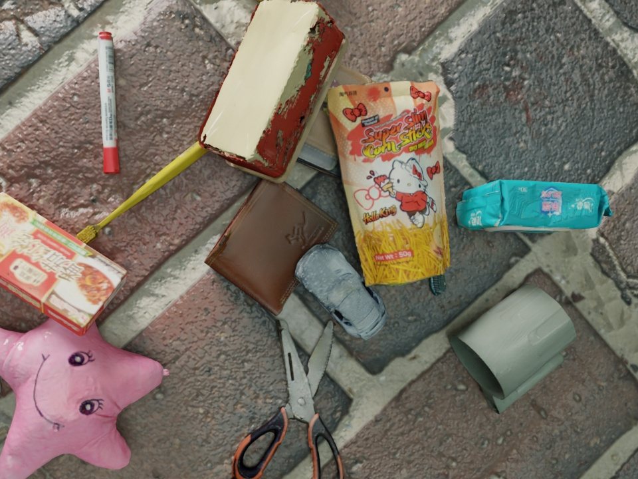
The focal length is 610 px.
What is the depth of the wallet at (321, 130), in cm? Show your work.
Endpoints: (358, 71), (317, 170)
True span ≈ 11.5 cm
Apparent span = sqrt((358 - 317)^2 + (170 - 71)^2) = 107 px
Distance from the camera = focal length * true span / apparent span = 610 * 11.5 / 107 = 65.6 cm
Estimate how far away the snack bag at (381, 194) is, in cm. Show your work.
Endpoints: (384, 81), (399, 285)
True span ≈ 21.4 cm
Apparent span = sqrt((399 - 384)^2 + (285 - 81)^2) = 205 px
Distance from the camera = focal length * true span / apparent span = 610 * 21.4 / 205 = 63.7 cm
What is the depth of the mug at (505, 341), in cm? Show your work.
Endpoints: (472, 377), (565, 310)
True span ≈ 12.7 cm
Apparent span = sqrt((565 - 472)^2 + (377 - 310)^2) = 115 px
Distance from the camera = focal length * true span / apparent span = 610 * 12.7 / 115 = 67.4 cm
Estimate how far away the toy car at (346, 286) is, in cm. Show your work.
Endpoints: (305, 252), (379, 331)
True span ≈ 11.5 cm
Apparent span = sqrt((379 - 305)^2 + (331 - 252)^2) = 108 px
Distance from the camera = focal length * true span / apparent span = 610 * 11.5 / 108 = 65.0 cm
